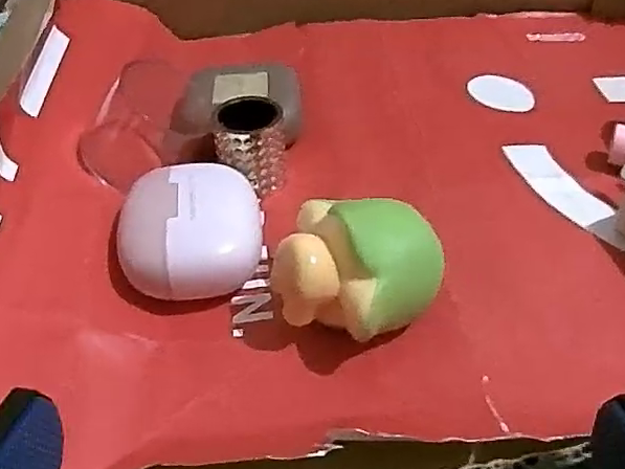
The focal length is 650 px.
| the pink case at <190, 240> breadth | 4.6 centimetres |
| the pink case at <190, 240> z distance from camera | 18.8 centimetres |
